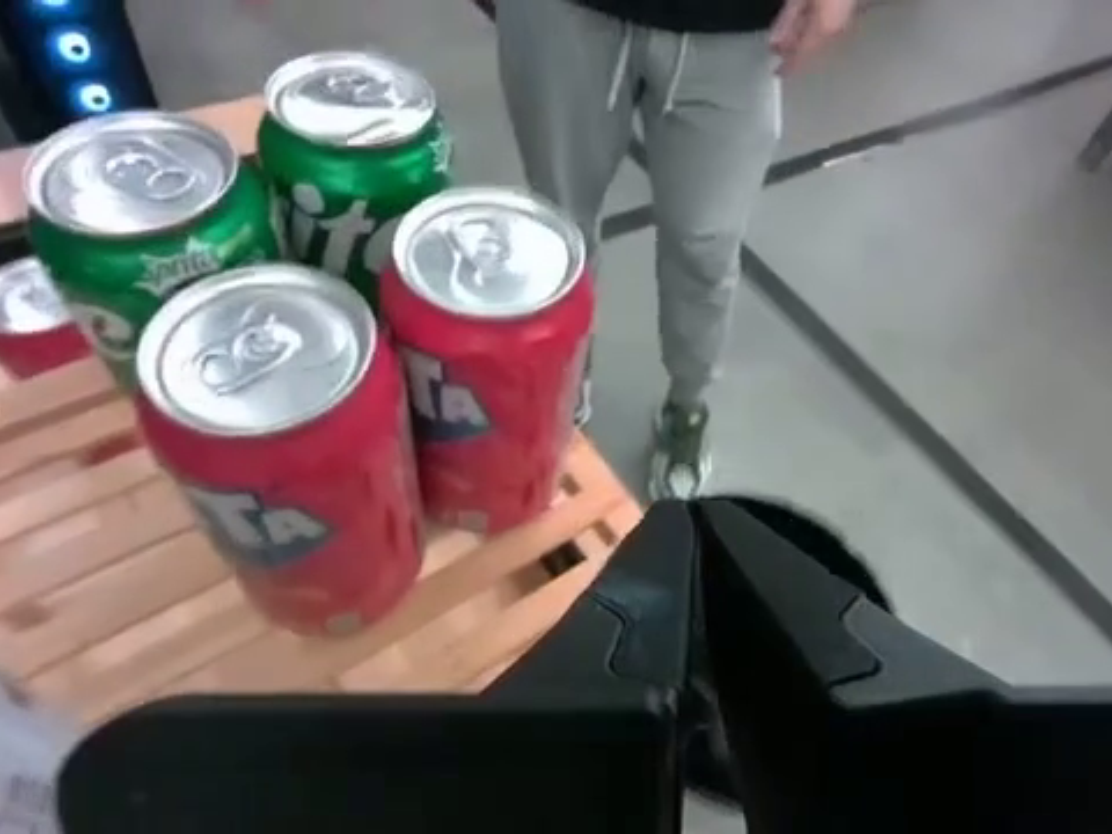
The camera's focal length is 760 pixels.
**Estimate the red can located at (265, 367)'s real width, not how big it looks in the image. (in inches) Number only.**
2.3

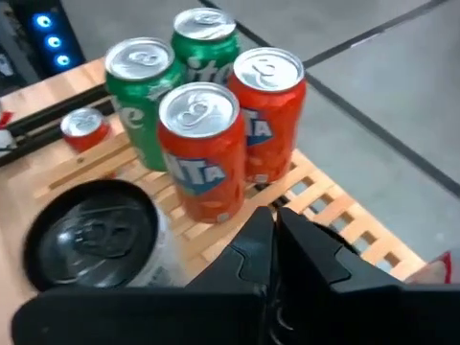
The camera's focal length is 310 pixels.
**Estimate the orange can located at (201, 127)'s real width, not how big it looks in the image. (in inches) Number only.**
2.3

